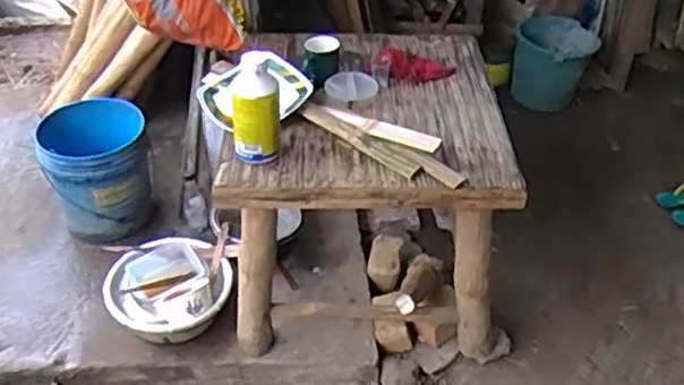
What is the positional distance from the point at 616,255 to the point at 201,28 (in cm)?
142.3

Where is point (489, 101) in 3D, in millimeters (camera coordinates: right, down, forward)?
(356, -220, 1695)

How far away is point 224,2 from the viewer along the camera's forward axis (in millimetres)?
1947

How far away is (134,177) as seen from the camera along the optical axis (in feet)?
6.494

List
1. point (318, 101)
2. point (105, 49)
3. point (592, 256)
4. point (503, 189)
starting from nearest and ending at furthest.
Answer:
point (503, 189)
point (318, 101)
point (592, 256)
point (105, 49)

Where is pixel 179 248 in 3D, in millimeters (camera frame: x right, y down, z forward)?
(-426, 147, 1844)

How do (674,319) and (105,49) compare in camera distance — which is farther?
(105,49)

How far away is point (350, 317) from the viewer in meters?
1.857

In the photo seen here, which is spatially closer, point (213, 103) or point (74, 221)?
point (213, 103)

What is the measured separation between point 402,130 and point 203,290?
0.636 m

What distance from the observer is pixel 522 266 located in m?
2.083

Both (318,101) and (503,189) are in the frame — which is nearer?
(503,189)

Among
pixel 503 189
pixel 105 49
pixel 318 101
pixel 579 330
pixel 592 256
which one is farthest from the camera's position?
pixel 105 49

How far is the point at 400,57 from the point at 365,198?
1.700 feet

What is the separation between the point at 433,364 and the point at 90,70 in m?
1.595

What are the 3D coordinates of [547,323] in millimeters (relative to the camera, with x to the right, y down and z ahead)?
(569, 362, 1947)

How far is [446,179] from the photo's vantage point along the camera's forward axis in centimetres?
146.1

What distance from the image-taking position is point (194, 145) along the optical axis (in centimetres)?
225.8

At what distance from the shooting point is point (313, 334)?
6.063ft

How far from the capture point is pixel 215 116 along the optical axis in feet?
5.579

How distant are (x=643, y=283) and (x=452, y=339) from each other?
0.654 m

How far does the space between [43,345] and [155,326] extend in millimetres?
352

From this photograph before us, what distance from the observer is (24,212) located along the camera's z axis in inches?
90.28
